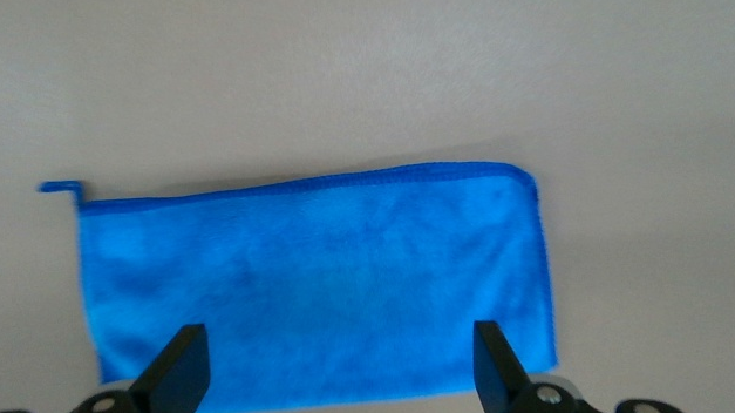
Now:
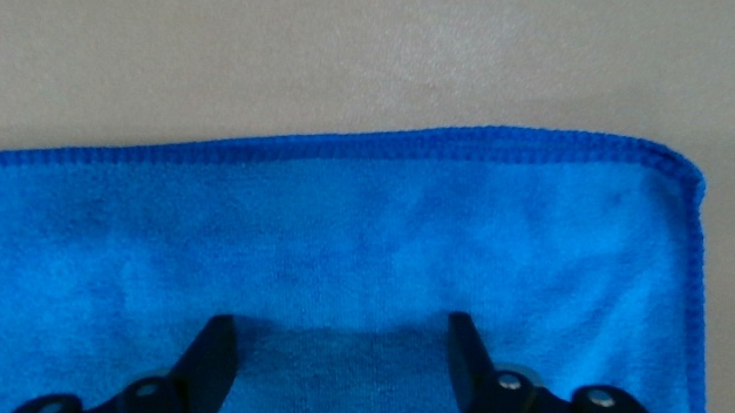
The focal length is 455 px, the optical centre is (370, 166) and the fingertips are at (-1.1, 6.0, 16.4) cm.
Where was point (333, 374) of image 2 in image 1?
[358, 296]
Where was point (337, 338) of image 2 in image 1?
[358, 278]
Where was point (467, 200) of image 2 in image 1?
[418, 201]
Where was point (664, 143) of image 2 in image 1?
[516, 165]
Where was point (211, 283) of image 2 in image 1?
[292, 254]
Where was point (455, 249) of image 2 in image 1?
[415, 227]
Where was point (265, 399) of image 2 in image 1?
[324, 312]
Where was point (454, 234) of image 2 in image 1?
[413, 219]
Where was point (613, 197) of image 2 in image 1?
[496, 194]
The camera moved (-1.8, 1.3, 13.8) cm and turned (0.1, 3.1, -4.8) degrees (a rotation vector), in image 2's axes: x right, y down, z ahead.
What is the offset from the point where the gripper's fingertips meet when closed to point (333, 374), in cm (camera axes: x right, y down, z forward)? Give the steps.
In image 1: (358, 296)
Lens distortion: small
With the camera's turn undone = (358, 296) rotated by (-0.1, -3.1, 4.8) degrees = (322, 295)
Parallax in y = 295 − 374 = -79 px
Pixels from centre = 295 − 166 = 129 px
Depth = (focal length × move down − pixels from centre × move ahead) ÷ parallax = (455 × 1.3 − 129 × 13.8) ÷ (-79) = (591.5 − 1780.2) ÷ (-79) = -1188.7 ÷ (-79) = 15.0 cm
Right of the camera = (x − centre x) × depth ÷ focal length = (333 − 370) × 15.0 ÷ 455 = -1.2 cm
Down from the camera = (y − centre y) × depth ÷ focal length = (374 − 166) × 15.0 ÷ 455 = 6.9 cm
Offset = (right, down, depth) − fingertips = (-1.2, 6.9, 15.0) − (-1.1, 6.0, 16.4) = (-0.1, 0.9, -1.4) cm
Between the fingers? yes
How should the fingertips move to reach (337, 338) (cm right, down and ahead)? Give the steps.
In image 1: (358, 278)
Lens distortion: small
With the camera's turn undone = (358, 278) rotated by (-0.1, -3.1, 4.8) degrees = (324, 277)
Parallax in y = 277 − 338 = -61 px
Pixels from centre = 277 − 166 = 111 px
Depth = (focal length × move down − pixels from centre × move ahead) ÷ parallax = (455 × 1.3 − 111 × 13.8) ÷ (-61) = (591.5 − 1531.8) ÷ (-61) = -940.3 ÷ (-61) = 15.4 cm
Right of the camera = (x − centre x) × depth ÷ focal length = (337 − 370) × 15.4 ÷ 455 = -1.1 cm
Down from the camera = (y − centre y) × depth ÷ focal length = (338 − 166) × 15.4 ÷ 455 = 5.8 cm
Offset = (right, down, depth) − fingertips = (-1.1, 5.8, 15.4) − (-1.1, 6.0, 16.4) = (0.0, -0.2, -1.0) cm
Between the fingers? yes
